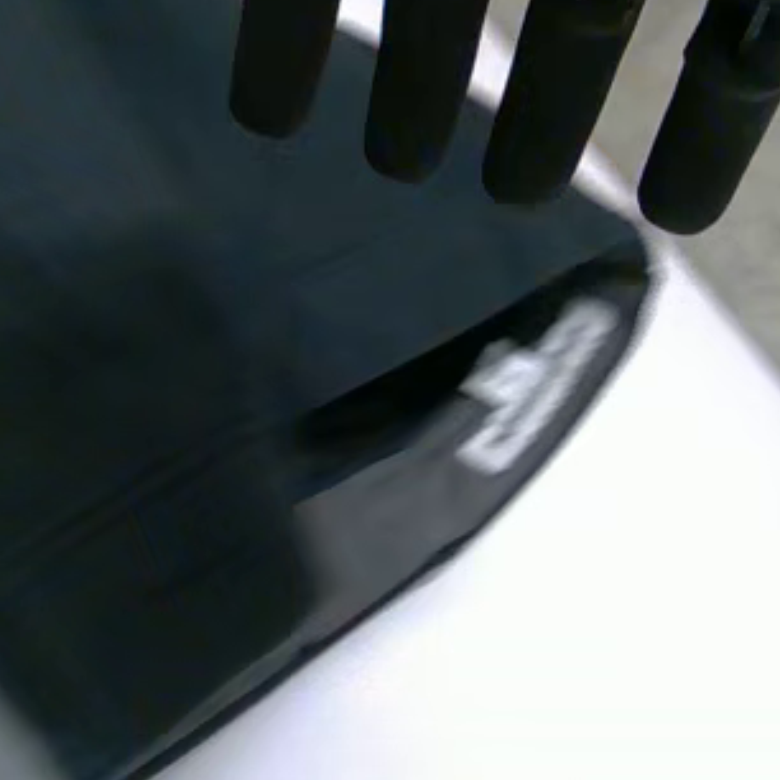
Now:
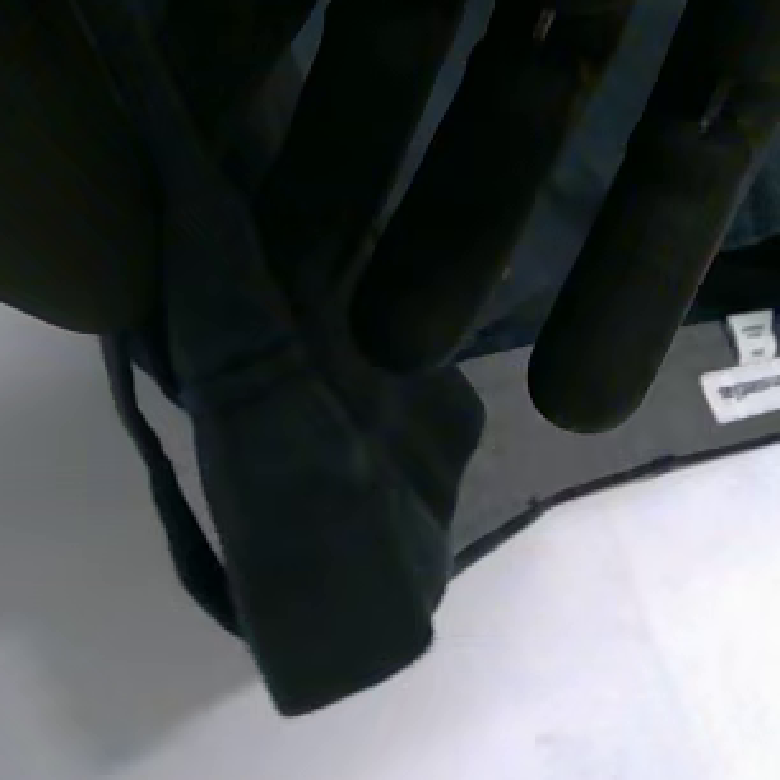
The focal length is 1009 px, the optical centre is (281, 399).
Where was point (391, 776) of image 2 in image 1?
out of view
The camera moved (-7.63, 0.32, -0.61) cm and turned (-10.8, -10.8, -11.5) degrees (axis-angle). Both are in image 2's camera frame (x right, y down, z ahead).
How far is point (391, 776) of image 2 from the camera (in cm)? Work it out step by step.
Match in image 1: out of view, so can't triangulate
Depth by eye ≈ 21.9 cm
